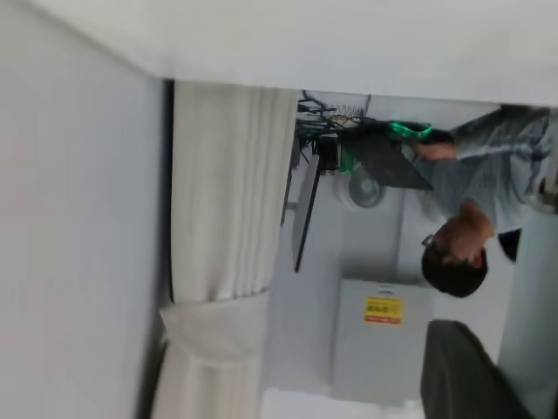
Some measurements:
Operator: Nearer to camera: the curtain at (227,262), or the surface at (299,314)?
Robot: the curtain at (227,262)
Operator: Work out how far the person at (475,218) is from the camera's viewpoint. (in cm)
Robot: about 183 cm
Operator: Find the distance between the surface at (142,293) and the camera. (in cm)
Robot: about 79 cm
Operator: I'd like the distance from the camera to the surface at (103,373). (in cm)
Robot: about 69 cm
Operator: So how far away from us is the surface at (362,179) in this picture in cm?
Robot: about 322 cm
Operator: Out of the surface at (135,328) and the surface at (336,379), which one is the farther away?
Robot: the surface at (336,379)
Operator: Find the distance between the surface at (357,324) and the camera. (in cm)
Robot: about 346 cm
